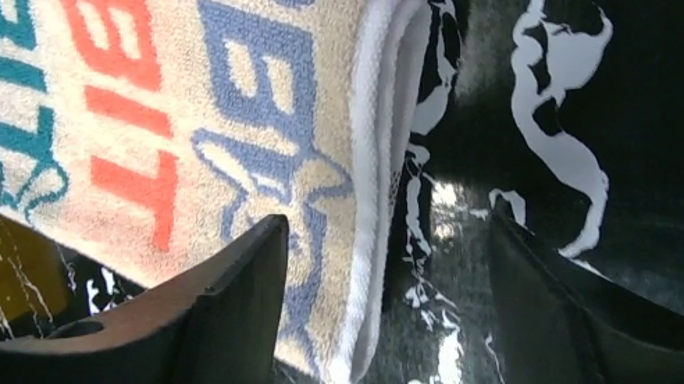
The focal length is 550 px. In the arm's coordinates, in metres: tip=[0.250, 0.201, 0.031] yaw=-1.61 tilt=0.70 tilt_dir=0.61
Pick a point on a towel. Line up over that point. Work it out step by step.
Towel: at (163, 82)
Going straight down, the gripper lands at: (386, 230)
Error right in the image ≈ -0.074 m
Error up in the image ≈ 0.035 m
Image right, in the arm's axes = (cos(yaw), sin(yaw)) = (cos(-1.61), sin(-1.61)) = (-0.039, -0.999)
Image up, in the arm's axes = (-sin(yaw), cos(yaw)) = (0.999, -0.039)
Move = error right × image right + error up × image up = -0.074 × (-0.039, -0.999) + 0.035 × (0.999, -0.039) = (0.038, 0.073) m
Goal = tip + move = (0.250, 0.201) + (0.038, 0.073) = (0.288, 0.274) m
Distance to move = √(0.038² + 0.073²) = 0.082 m
Lined up already (within 0.02 m)? 0.082 ≥ 0.02, so no
